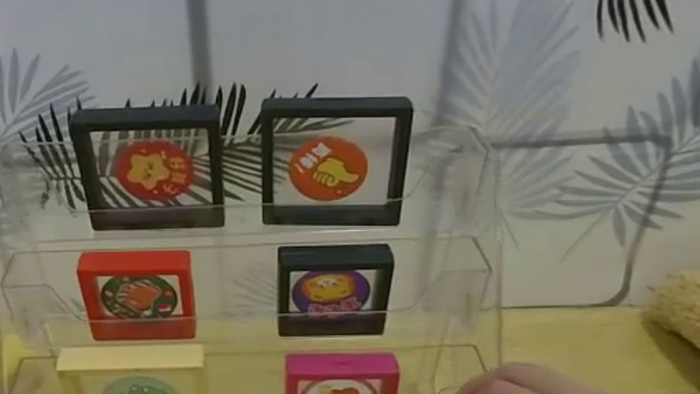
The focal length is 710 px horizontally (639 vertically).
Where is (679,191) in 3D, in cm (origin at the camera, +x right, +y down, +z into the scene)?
(28.0, -0.2, 68.5)

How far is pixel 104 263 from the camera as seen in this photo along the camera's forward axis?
419mm

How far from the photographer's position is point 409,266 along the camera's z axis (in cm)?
67.6

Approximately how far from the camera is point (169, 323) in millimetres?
454

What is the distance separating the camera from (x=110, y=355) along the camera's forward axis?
1.311 feet

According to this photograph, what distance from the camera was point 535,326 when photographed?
0.704 metres

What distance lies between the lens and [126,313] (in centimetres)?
44.3

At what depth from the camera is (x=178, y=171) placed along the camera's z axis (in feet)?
1.448

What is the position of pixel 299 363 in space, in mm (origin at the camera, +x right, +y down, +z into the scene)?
(-31, 115, 435)

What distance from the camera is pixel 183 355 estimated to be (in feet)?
1.325

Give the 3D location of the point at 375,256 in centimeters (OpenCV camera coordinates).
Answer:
(1.5, 4.2, 44.8)

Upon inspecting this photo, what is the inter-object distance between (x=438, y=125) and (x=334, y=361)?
0.262 m

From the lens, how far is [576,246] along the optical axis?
0.699m
